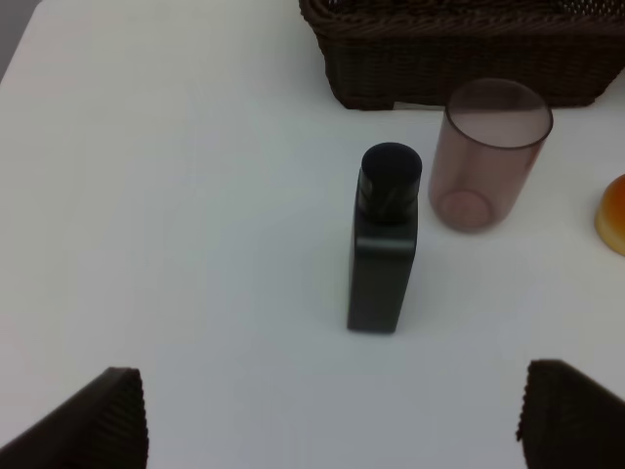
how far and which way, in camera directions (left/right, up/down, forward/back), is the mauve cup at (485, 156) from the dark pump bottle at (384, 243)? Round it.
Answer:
right: 7cm, up: 5cm, forward: 5cm
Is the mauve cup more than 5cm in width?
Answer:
yep
